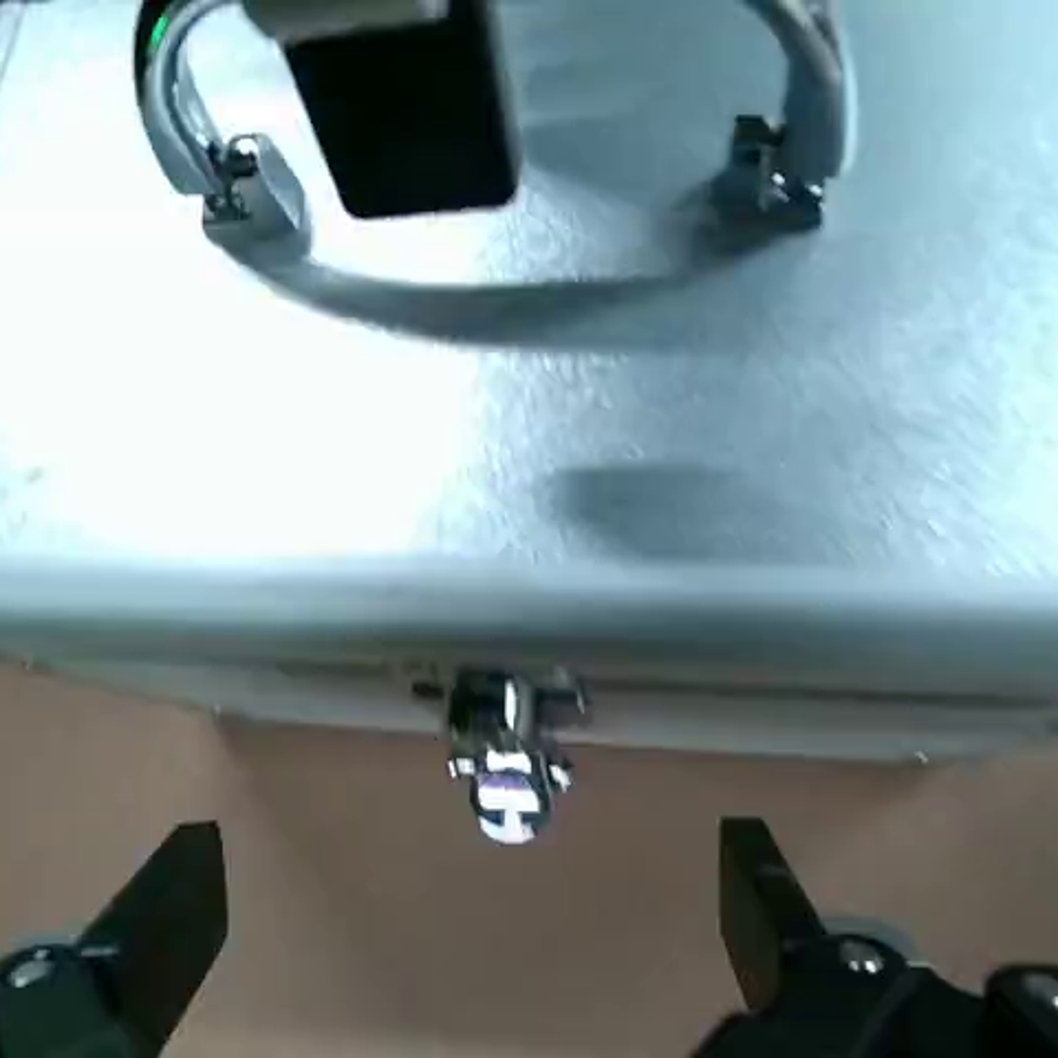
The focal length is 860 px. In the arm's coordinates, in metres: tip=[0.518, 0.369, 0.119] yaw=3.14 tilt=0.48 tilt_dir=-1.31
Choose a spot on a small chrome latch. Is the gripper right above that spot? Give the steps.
Small chrome latch: at (505, 717)
Going straight down, the gripper lands at: (498, 832)
Gap right in the image: about 0.006 m
Gap up in the image: about 0.020 m
Image right, in the arm's axes = (cos(yaw), sin(yaw)) = (cos(3.14), sin(3.14)) = (-1.000, 0.002)
Image up, in the arm's axes = (-sin(yaw), cos(yaw)) = (-0.002, -1.000)
Move = gap right * image right + gap up * image up = 0.006 * (-1.000, 0.002) + 0.020 * (-0.002, -1.000) = (-0.006, -0.020) m
Goal = tip + move = (0.518, 0.369) + (-0.006, -0.020) = (0.512, 0.349) m
Distance to move = sqrt((-0.006)^2 + (-0.020)^2) = 0.021 m
Lined up (within 0.02 m)? 0.021 >= 0.02, so no
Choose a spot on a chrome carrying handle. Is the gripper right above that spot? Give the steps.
Chrome carrying handle: at (783, 164)
Going straight down, the gripper lands at: (498, 832)
Gap right in the image: about 0.059 m
Gap up in the image: about 0.099 m
Image right, in the arm's axes = (cos(yaw), sin(yaw)) = (cos(3.14), sin(3.14)) = (-1.000, 0.002)
Image up, in the arm's axes = (-sin(yaw), cos(yaw)) = (-0.002, -1.000)
Move = gap right * image right + gap up * image up = 0.059 * (-1.000, 0.002) + 0.099 * (-0.002, -1.000) = (-0.059, -0.099) m
Goal = tip + move = (0.518, 0.369) + (-0.059, -0.099) = (0.459, 0.270) m
Distance to move = sqrt((-0.059)^2 + (-0.099)^2) = 0.115 m
Lined up (within 0.02 m)? 0.115 >= 0.02, so no
